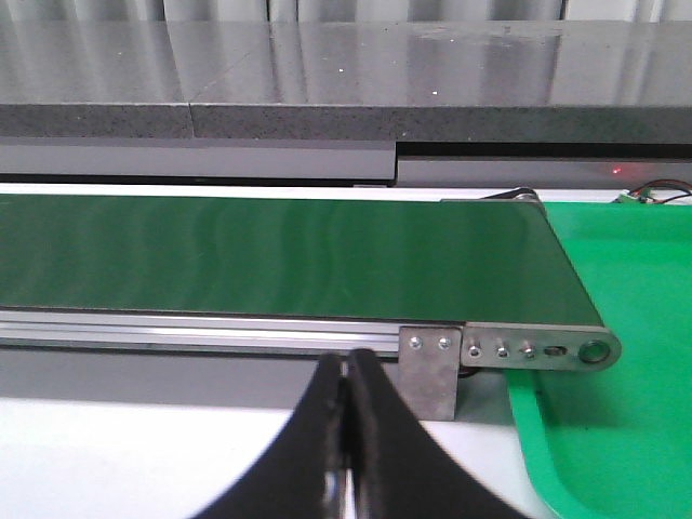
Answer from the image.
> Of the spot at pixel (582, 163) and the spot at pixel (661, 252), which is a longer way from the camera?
The spot at pixel (582, 163) lies farther out.
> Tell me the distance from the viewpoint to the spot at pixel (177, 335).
308 mm.
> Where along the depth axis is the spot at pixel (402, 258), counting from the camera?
It's 345 mm away.
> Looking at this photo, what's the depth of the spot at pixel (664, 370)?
The depth is 340 mm.
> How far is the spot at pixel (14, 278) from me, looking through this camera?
I'd estimate 337 mm.
